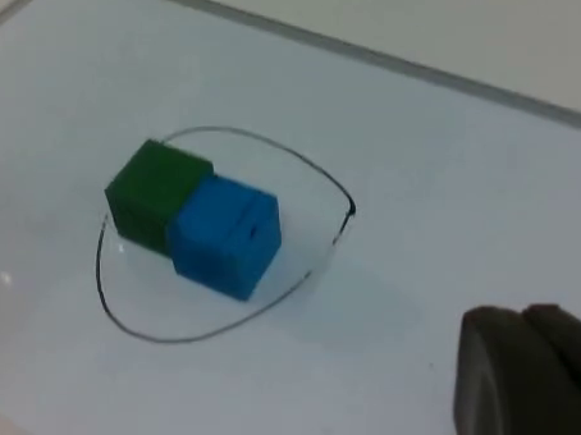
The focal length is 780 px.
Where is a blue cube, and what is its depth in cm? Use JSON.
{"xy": [224, 239], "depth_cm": 43.5}
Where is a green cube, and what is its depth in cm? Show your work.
Location: (161, 175)
Edges: (127, 239), (176, 150)
Apparent size = √((176 - 127)² + (239 - 150)²) = 102 px
True size ≈ 6.7 cm
Depth = focal length · true size / apparent size = 780 · 6.7 / 102 = 51.2 cm
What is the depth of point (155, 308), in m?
0.469
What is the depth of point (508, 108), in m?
0.562
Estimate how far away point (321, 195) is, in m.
0.519
